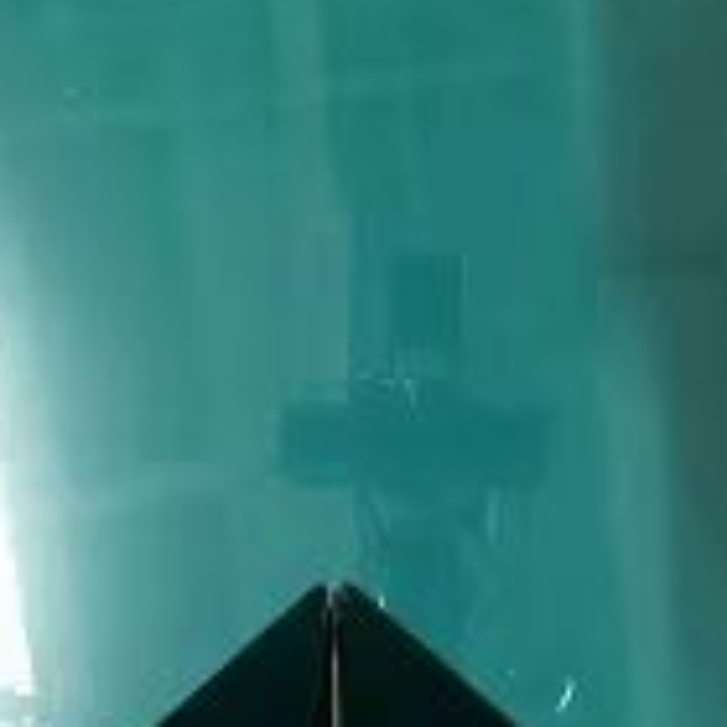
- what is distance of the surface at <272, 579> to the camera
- about 14.6 inches
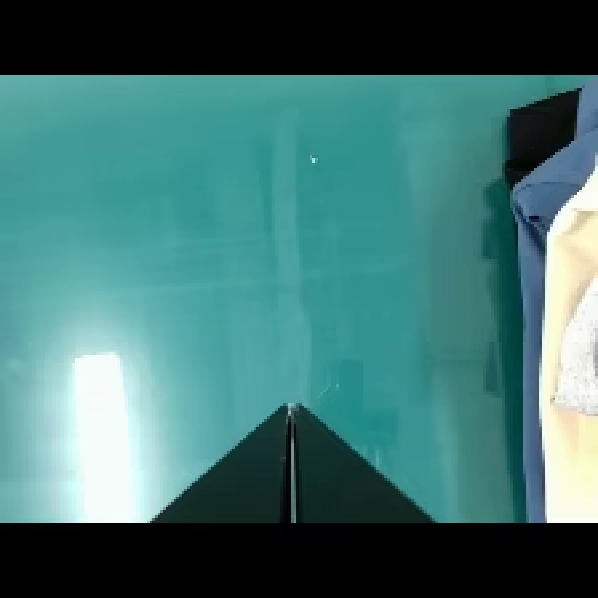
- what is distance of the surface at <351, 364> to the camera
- about 17.6 inches
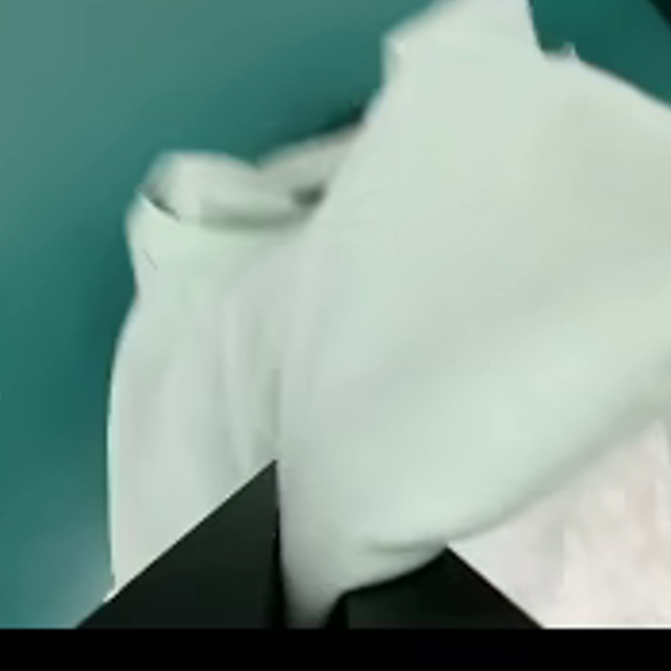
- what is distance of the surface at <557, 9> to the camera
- about 21.1 inches
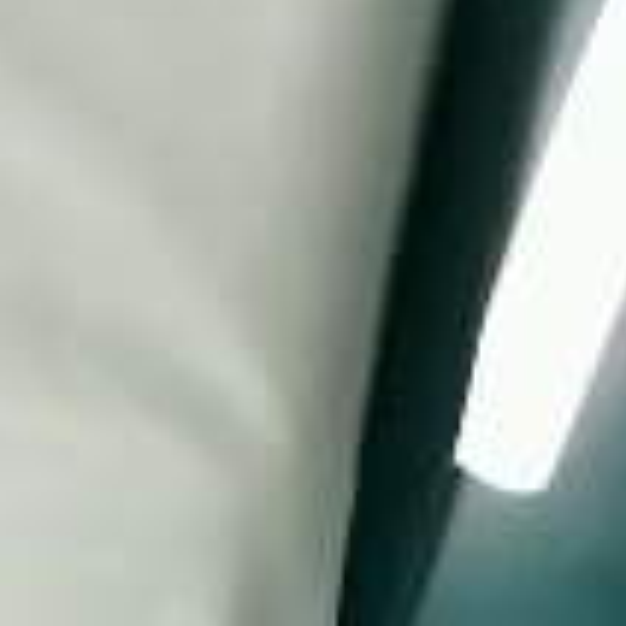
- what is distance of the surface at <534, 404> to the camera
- about 9.0 inches
